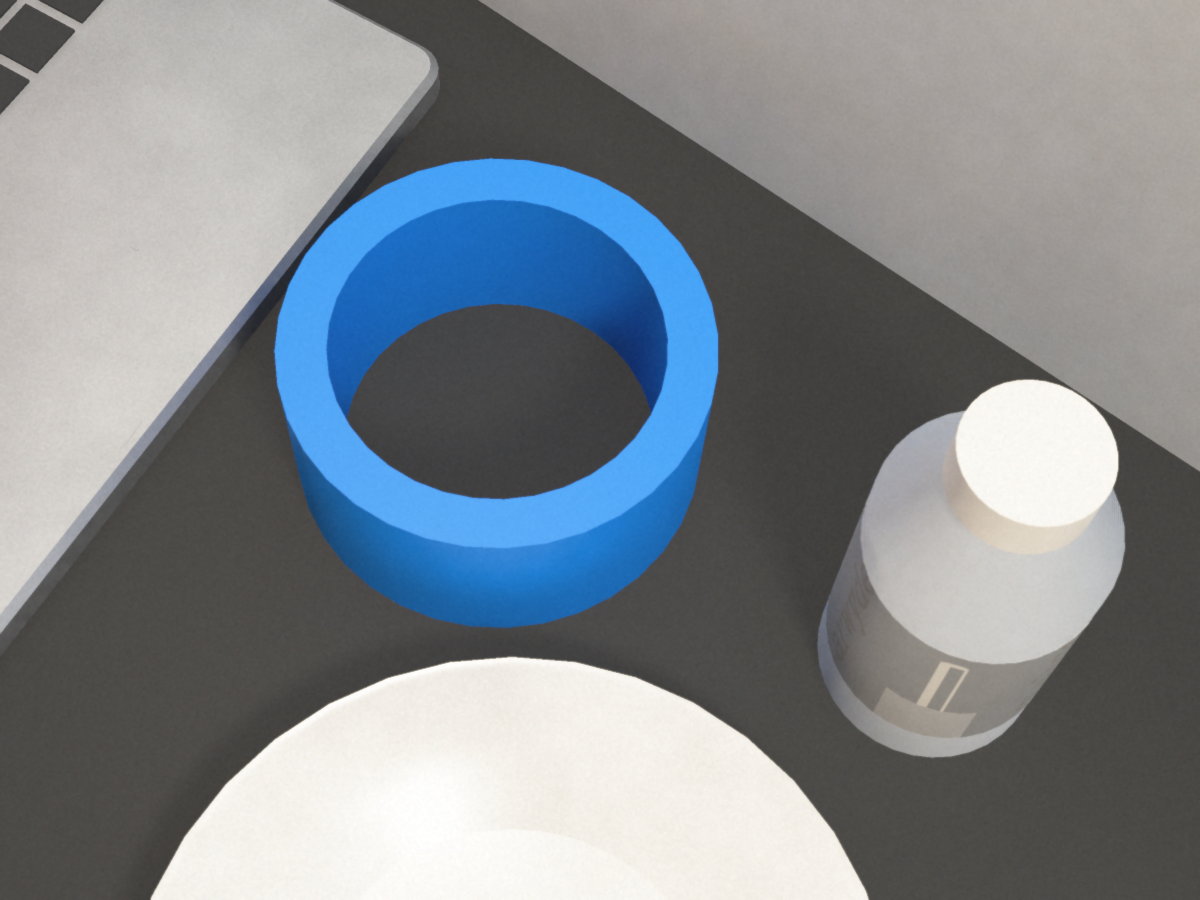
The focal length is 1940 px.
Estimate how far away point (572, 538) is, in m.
0.413
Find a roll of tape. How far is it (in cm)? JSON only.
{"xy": [488, 259], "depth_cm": 47.1}
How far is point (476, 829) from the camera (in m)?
0.428
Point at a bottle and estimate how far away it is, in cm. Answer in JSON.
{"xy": [973, 569], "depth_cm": 36.8}
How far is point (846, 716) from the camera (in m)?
0.446
